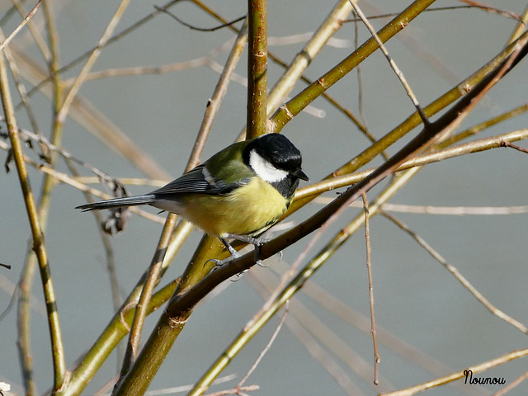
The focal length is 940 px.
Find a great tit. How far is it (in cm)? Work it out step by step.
Position in the image: (231, 191)
Edge pixels: (76, 208), (304, 173)
Size in the image = √((304 − 76)² + (208 − 173)²) = 231 px
Actual size ≈ 13.6 cm
Distance = focal length × actual size ÷ size in the image = 940 × 13.6 ÷ 231 = 55.3 cm
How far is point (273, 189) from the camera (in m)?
0.547
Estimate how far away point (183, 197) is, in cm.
56.8
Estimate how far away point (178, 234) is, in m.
0.523
